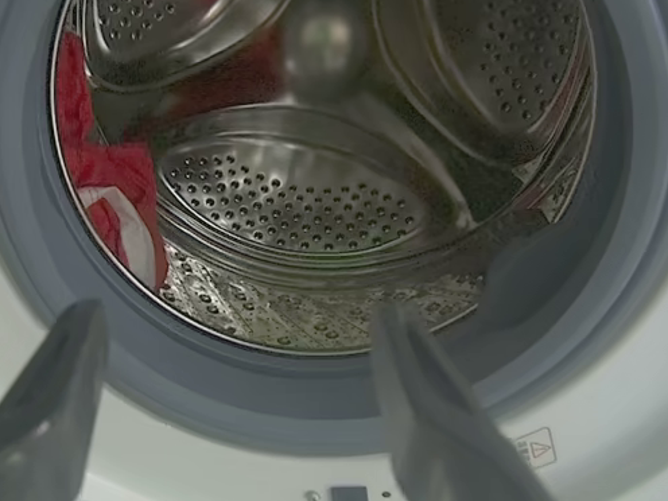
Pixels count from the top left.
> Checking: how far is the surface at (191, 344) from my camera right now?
Looks like 42 cm.
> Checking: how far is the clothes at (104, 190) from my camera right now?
Looks like 53 cm.
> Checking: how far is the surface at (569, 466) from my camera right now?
Looks like 37 cm.
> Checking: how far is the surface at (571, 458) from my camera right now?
Looks like 37 cm.
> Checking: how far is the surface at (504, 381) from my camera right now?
Looks like 36 cm.
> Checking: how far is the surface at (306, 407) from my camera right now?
Looks like 40 cm.
